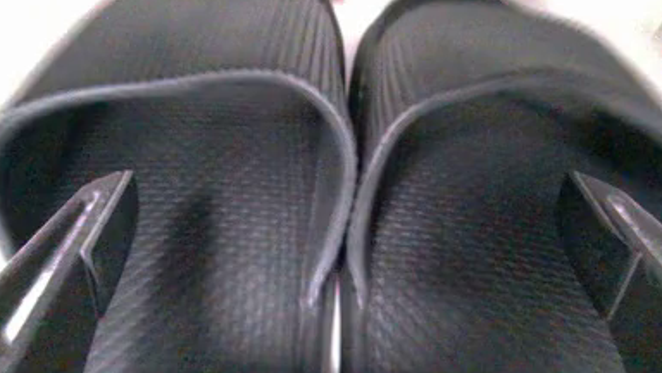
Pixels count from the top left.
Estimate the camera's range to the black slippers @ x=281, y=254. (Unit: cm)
Roughly 14.9 cm
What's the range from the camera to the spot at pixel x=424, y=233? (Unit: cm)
Roughly 14.9 cm
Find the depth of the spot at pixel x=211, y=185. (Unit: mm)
Roughly 159 mm
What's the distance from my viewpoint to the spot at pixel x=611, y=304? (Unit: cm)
Roughly 10.3 cm
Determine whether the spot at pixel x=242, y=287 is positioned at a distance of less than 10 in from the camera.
Yes
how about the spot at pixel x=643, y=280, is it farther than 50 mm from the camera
Yes
